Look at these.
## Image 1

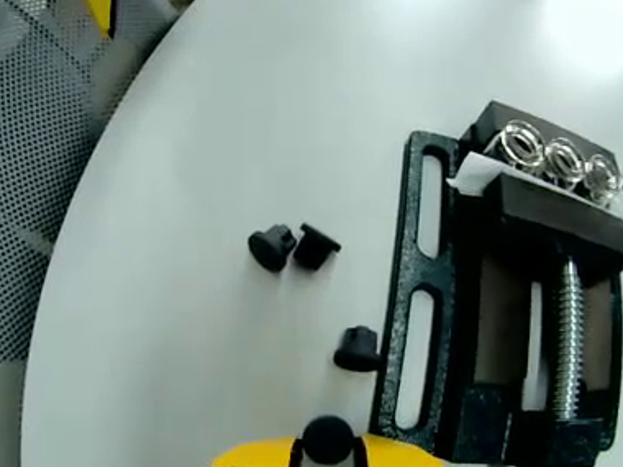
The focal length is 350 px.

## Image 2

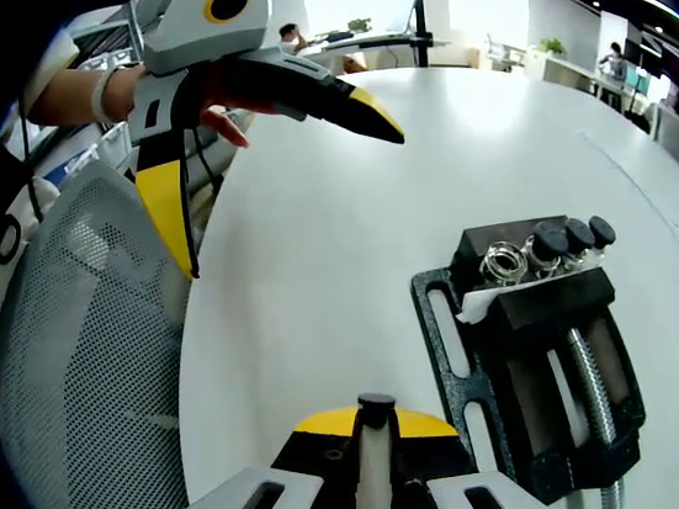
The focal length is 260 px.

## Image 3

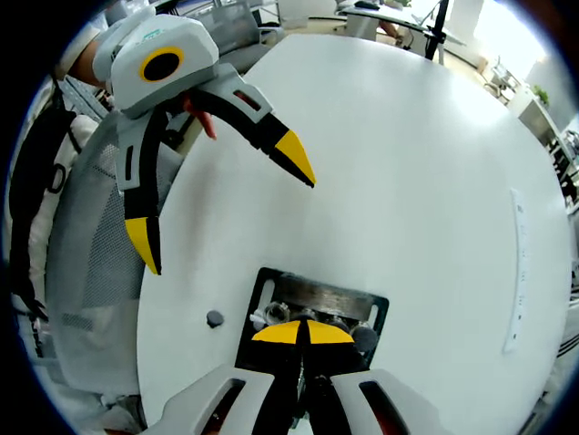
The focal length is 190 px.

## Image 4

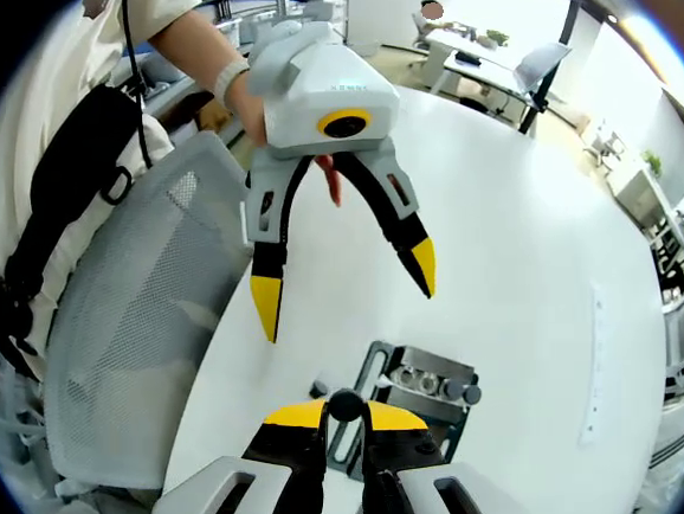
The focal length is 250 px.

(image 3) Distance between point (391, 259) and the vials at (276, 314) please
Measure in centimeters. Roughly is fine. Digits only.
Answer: 13
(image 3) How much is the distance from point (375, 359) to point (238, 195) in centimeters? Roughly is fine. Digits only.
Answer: 25
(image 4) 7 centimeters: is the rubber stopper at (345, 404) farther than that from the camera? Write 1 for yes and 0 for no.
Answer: 1
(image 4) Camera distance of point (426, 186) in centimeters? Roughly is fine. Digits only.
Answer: 38
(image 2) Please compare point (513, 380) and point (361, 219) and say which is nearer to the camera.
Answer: point (513, 380)
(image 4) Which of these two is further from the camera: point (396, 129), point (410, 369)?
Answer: point (396, 129)
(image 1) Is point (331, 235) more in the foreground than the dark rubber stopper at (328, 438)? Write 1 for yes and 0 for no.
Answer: 0
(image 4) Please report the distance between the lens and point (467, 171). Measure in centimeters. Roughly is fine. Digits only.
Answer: 41
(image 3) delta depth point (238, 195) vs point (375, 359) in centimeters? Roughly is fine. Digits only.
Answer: 8
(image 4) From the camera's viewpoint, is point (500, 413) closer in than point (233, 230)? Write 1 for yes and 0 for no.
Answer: 1
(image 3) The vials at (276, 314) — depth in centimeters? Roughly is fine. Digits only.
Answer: 14
